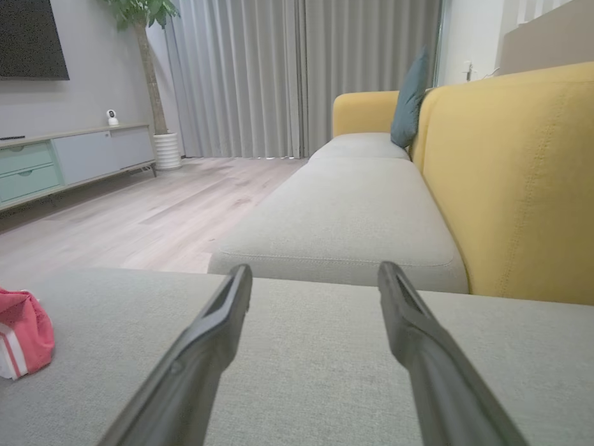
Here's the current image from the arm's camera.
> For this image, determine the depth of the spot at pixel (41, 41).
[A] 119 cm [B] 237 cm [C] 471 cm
[B]
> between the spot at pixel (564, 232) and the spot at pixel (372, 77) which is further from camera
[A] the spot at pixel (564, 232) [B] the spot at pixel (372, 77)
[B]
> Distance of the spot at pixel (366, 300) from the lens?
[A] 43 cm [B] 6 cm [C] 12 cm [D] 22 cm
[A]
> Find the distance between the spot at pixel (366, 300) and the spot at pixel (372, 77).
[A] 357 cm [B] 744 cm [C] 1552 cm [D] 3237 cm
[A]
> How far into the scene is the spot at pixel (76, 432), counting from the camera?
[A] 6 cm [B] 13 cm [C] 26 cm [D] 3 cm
[C]
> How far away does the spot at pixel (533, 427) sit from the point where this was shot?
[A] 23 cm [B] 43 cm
[A]
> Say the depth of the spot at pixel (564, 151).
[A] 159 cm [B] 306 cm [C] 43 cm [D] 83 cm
[C]
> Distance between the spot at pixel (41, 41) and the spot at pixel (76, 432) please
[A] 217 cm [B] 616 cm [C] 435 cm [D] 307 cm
[D]
